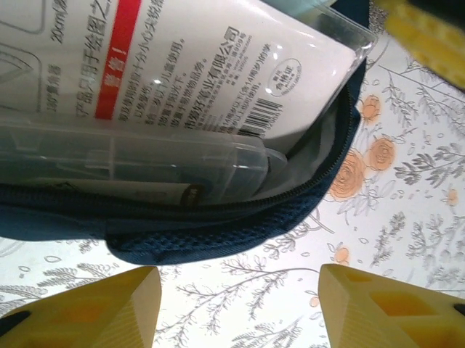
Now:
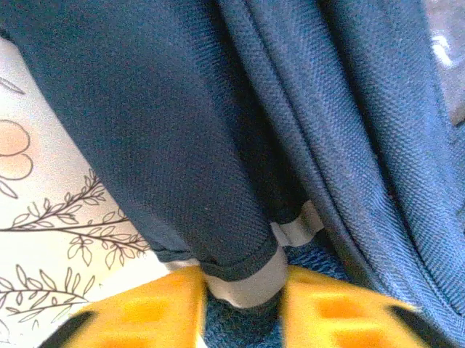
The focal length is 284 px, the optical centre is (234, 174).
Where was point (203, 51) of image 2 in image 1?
out of view
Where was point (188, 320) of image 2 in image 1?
on the gripper
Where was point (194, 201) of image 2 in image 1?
out of view
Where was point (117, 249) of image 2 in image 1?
out of view
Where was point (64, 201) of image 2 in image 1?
out of view
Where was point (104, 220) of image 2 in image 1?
out of view
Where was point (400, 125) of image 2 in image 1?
out of view
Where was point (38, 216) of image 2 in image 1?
out of view
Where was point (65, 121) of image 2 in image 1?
out of view
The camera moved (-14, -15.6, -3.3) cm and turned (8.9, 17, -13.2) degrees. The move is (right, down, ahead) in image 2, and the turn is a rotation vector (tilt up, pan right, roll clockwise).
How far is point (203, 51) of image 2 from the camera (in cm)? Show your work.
Match in image 1: out of view, so can't triangulate
Depth ≈ 6.6 cm
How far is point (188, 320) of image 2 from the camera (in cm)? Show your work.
Match in image 1: it moves with the camera, so can't triangulate
Depth ≈ 6.4 cm
